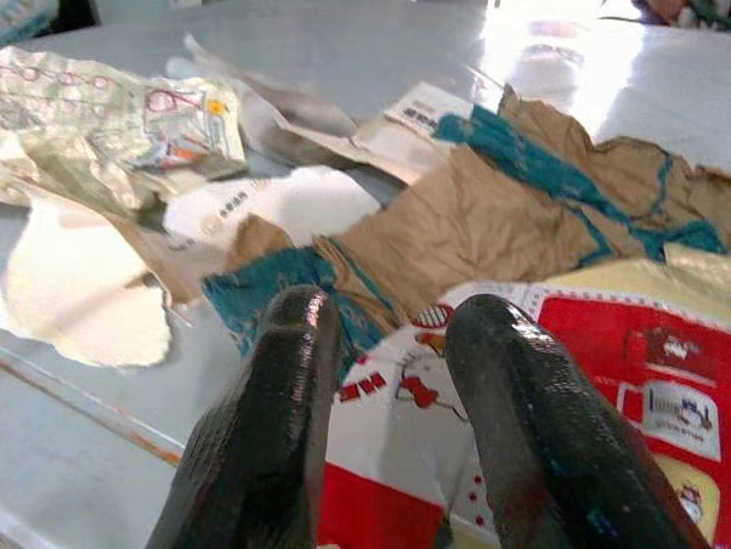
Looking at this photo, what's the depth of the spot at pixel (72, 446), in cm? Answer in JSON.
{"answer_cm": 14.2}

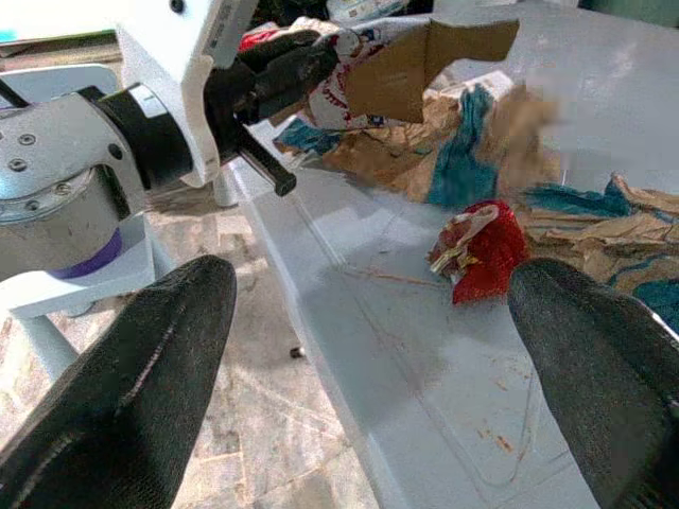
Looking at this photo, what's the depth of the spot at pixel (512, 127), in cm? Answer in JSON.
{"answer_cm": 33.9}

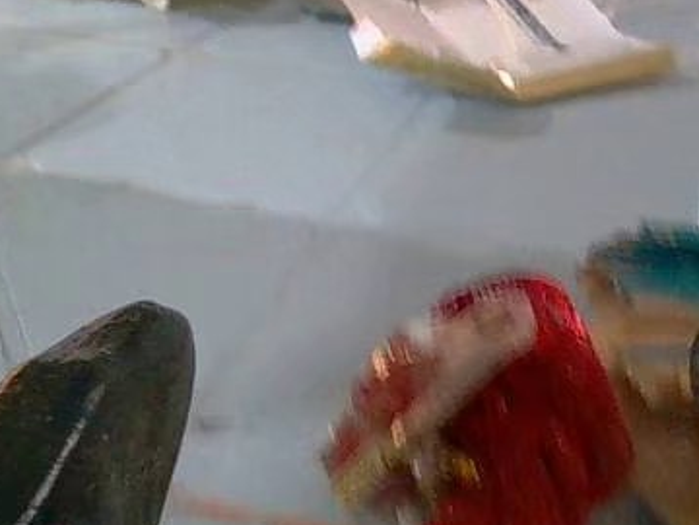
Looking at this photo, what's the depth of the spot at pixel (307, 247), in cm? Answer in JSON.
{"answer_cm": 23.1}

